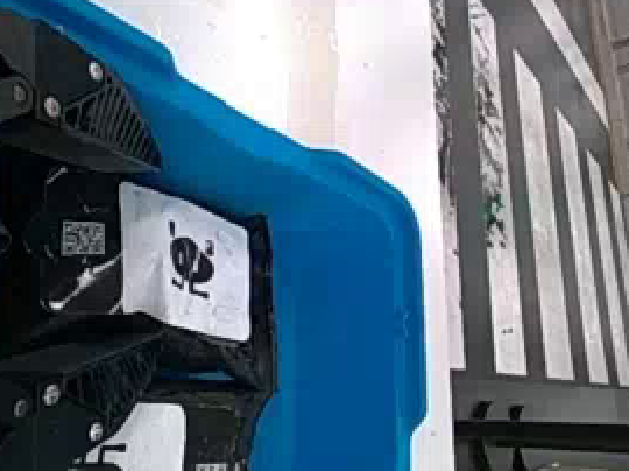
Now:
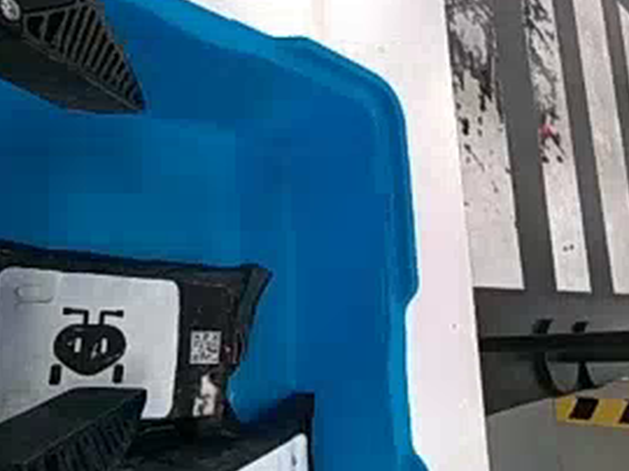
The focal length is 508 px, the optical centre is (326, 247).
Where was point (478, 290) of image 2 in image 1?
hidden
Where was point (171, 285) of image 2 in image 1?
[177, 410]
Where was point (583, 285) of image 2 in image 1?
[520, 369]
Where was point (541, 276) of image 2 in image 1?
[482, 358]
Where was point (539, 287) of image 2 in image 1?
[479, 369]
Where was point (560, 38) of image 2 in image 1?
[507, 134]
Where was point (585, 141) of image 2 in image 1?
[525, 230]
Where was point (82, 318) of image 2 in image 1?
[79, 456]
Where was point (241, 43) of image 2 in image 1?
[279, 153]
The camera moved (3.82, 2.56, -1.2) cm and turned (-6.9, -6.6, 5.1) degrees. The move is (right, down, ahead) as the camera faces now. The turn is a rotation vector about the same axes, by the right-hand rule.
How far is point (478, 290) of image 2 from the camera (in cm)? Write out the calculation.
In image 1: hidden, so can't triangulate
Estimated depth ≈ 186.5 cm
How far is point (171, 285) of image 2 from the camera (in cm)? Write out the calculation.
In image 1: (177, 410)
Lens distortion: small
With the camera's turn undone = (177, 410) rotated by (6.9, 6.6, -5.1) degrees = (254, 351)
Parallax in x = 254 - 171 = 83 px
Pixels from centre = 254 - 326 = -72 px
Depth = (focal length × move right - pixels from centre × move ahead) / parallax = (508 × 3.82 - (-72) × (-1.2)) / 83 = (1940.56 - 86.4) / 83 = 1854.16 / 83 = 22.3 cm
